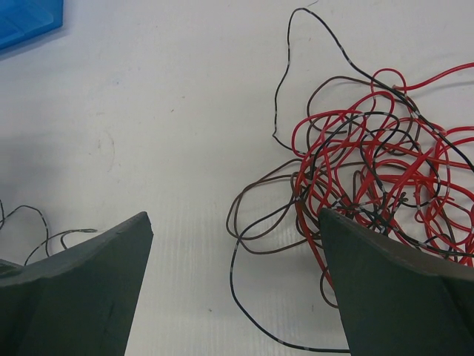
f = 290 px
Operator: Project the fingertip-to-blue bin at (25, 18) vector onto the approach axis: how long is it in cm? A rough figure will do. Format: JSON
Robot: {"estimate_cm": 25}
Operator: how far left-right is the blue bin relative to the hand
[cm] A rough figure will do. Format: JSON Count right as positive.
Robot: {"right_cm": -23}
